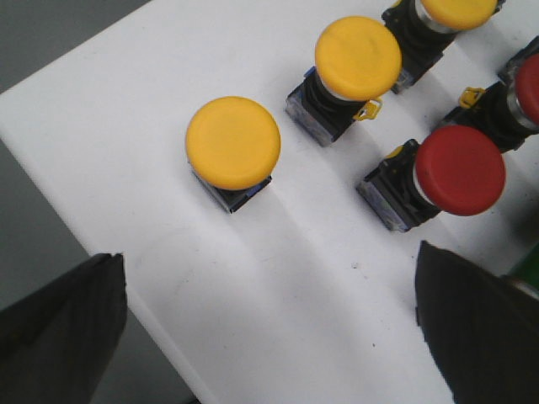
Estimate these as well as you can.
> How wide is the red button seen at <459, 163>, so I know how far to open the claw?
38 mm
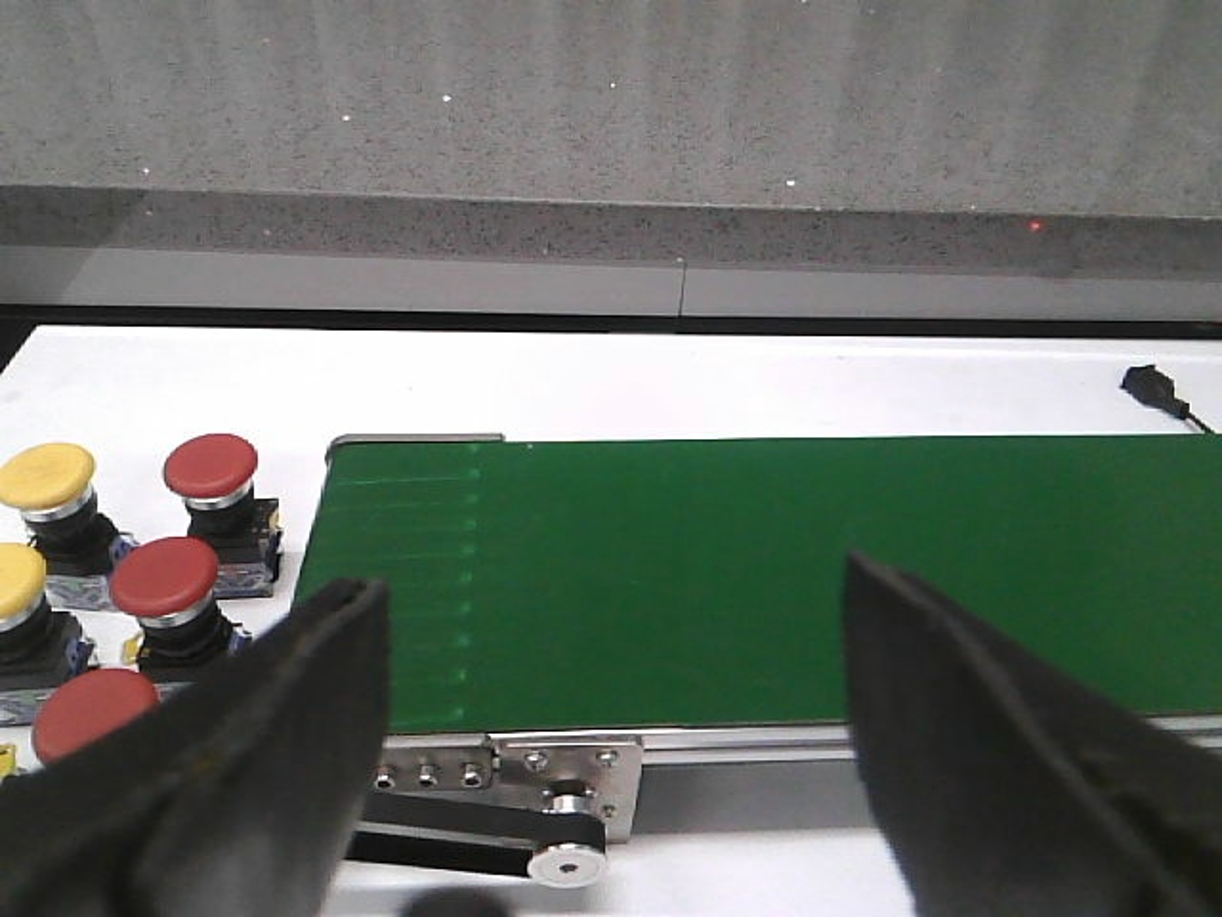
> How wide is the large red button seen at <167, 574>, so I know how far to open the claw?
38 mm
